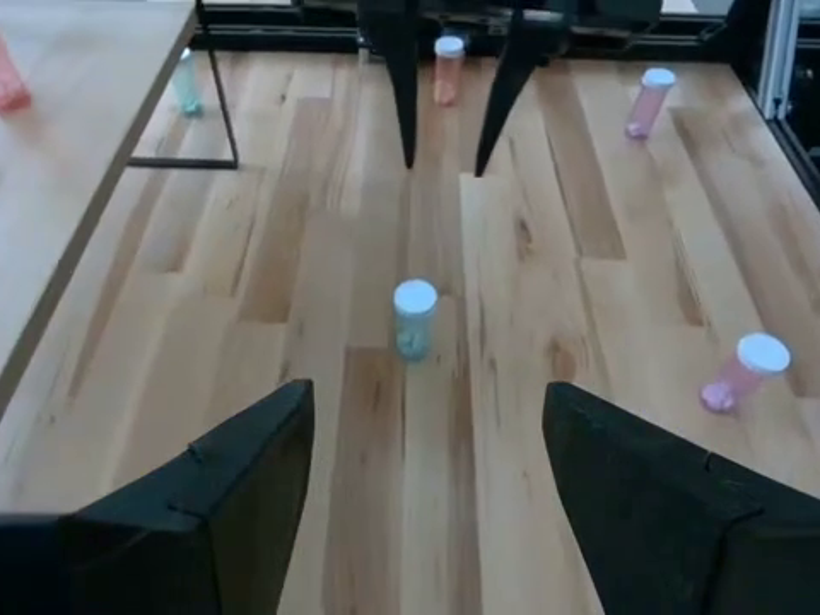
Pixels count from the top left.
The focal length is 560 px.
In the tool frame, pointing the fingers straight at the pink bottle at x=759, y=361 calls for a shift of 8.0 inches to the right and 3.2 inches down.
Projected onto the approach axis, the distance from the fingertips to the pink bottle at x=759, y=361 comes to 7.6 inches.
